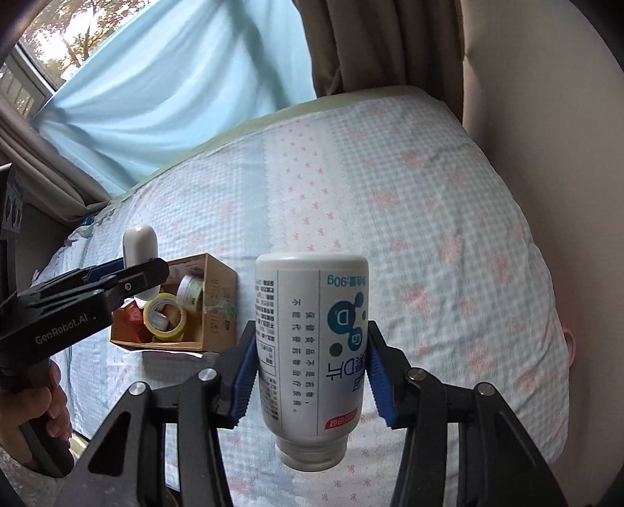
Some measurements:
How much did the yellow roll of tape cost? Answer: Can't tell from the photo
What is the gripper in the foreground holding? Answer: An upside-down white bottle
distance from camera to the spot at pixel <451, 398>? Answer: about 2.5in
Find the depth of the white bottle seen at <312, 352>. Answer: about 3.1in
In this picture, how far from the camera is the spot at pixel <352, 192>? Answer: about 17.9in
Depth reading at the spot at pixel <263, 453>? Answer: about 11.9in
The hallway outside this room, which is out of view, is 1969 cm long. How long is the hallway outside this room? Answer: The hallway is 1969 cm long.
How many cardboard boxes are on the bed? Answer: There is one cardboard box on the bed.
